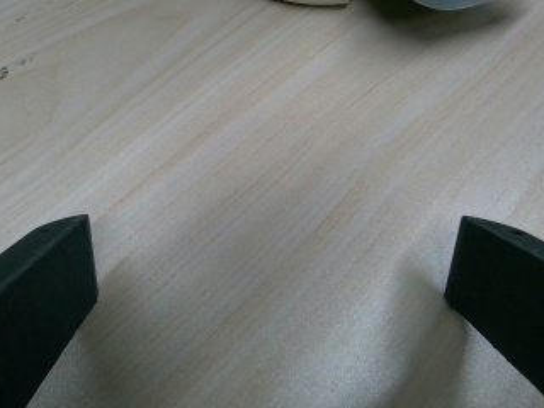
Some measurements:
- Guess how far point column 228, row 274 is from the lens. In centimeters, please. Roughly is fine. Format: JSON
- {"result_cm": 10}
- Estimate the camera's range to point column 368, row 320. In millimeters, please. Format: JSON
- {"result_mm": 100}
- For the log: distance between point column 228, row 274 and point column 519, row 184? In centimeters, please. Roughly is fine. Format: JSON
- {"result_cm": 10}
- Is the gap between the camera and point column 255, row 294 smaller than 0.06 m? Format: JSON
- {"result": false}
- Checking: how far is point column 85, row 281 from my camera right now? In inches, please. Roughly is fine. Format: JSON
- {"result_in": 3}
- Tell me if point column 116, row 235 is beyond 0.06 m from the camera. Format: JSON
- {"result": true}
